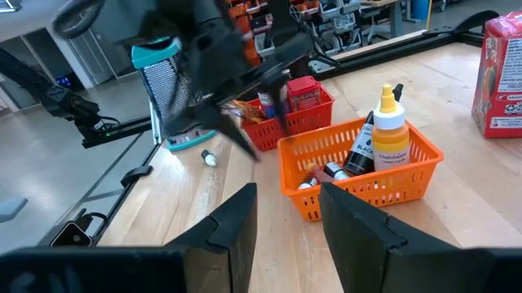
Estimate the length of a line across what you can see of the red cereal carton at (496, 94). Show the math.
True span ≈ 13.4 cm
Edges: (496, 19), (496, 137)
Span in the image = 137 - 19 = 118 px
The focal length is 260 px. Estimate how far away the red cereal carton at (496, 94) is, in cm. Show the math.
Distance from the camera = focal length × true span / span in the image = 260 × 13.4 / 118 = 29.5 cm
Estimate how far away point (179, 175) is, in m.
0.469
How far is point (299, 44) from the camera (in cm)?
26.5
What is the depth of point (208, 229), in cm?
6.6
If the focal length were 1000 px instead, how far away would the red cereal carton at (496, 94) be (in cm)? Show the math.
Distance from the camera = focal length × true span / span in the image = 1000 × 13.4 / 118 = 113.6 cm
